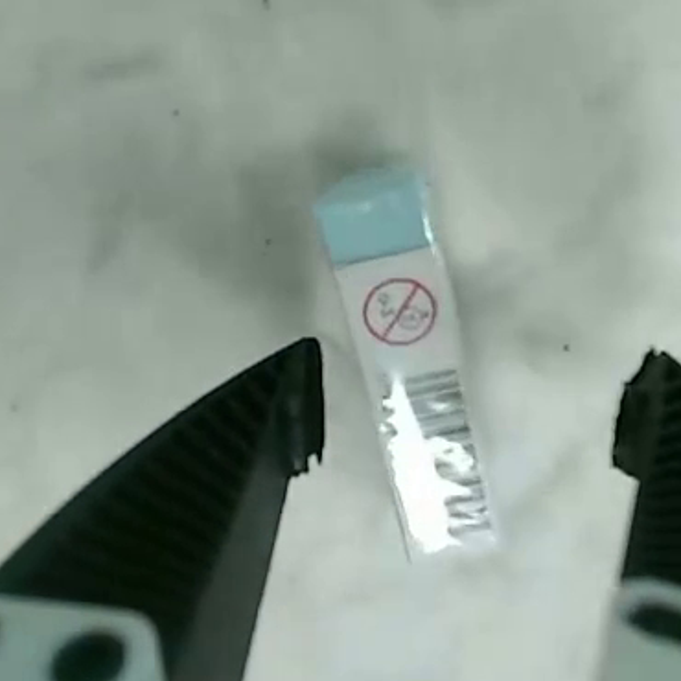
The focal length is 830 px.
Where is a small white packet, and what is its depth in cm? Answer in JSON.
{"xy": [405, 361], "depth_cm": 11.8}
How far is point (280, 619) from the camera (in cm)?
15.2
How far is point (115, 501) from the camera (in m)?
0.09
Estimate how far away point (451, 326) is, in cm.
11.7
